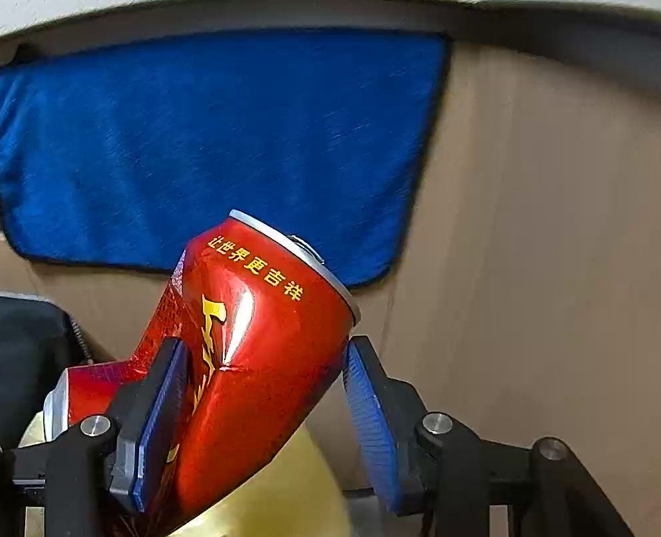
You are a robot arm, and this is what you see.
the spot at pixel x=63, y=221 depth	0.30 m
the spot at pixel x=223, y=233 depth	0.11 m
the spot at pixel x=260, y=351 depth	0.09 m
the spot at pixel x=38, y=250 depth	0.31 m
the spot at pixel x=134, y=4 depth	0.21 m
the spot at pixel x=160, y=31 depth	0.24 m
